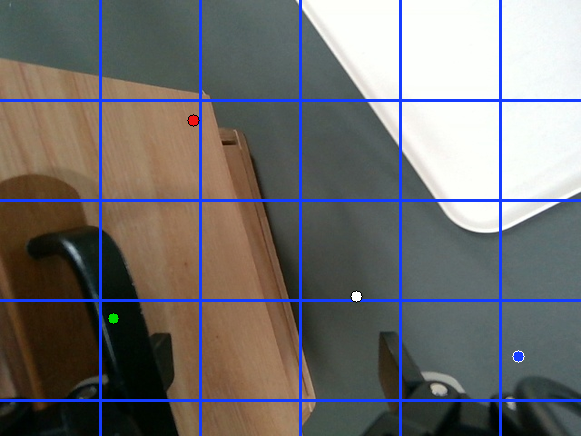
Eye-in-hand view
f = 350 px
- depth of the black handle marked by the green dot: 98 mm
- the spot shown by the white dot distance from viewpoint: 365 mm
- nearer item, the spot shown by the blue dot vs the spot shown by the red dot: The spot shown by the red dot
